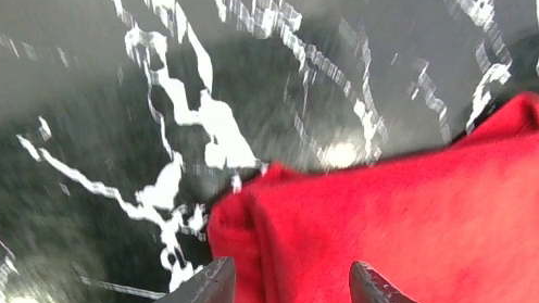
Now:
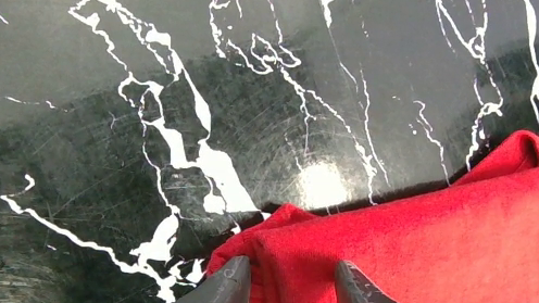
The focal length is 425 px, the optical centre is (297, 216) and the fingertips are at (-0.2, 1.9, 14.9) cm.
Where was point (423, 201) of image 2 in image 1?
[416, 162]
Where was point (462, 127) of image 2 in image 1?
[465, 88]
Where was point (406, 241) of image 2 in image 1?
[397, 201]
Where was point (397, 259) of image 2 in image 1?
[387, 217]
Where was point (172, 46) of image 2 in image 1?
out of view
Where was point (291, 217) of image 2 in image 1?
[286, 176]
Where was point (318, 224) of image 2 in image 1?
[312, 183]
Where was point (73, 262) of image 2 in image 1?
[84, 203]
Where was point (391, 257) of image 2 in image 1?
[381, 216]
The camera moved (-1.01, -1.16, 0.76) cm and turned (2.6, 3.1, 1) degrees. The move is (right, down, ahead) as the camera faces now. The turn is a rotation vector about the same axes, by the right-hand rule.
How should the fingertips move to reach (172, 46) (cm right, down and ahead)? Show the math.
Match in image 1: out of view, so can't triangulate
Estimated depth ≈ 14.4 cm
Right of the camera = (x − centre x) × depth ÷ focal length = (172 − 297) × 14.4 ÷ 425 = -4.2 cm
Down from the camera = (y − centre y) × depth ÷ focal length = (46 − 216) × 14.4 ÷ 425 = -5.8 cm
Offset = (right, down, depth) − fingertips = (-4.2, -5.8, 14.4) − (-0.2, 1.9, 14.9) = (-4.0, -7.7, -0.5) cm
If I closed now, would that point be between the fingertips? no
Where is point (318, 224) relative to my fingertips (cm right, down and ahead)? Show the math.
Match in image 1: (312, 183)
Lens distortion: small
Without the rotation = (312, 183) rotated by (-2.6, -3.1, -1) degrees = (289, 202)
Parallax in x = 289 − 318 = -29 px
Pixels from centre = 289 − 297 = -8 px
Depth = (focal length × move right − pixels from centre × move ahead) ÷ parallax = (425 × (-1.01) − (-8) × 0.76) ÷ (-29) = (-429.25 − (-6.08)) ÷ (-29) = -423.17 ÷ (-29) = 14.6 cm
Right of the camera = (x − centre x) × depth ÷ focal length = (318 − 297) × 14.6 ÷ 425 = 0.7 cm
Down from the camera = (y − centre y) × depth ÷ focal length = (224 − 216) × 14.6 ÷ 425 = 0.3 cm
Offset = (right, down, depth) − fingertips = (0.7, 0.3, 14.6) − (-0.2, 1.9, 14.9) = (0.9, -1.6, -0.3) cm
If I closed now, would that point be between the fingertips? maybe
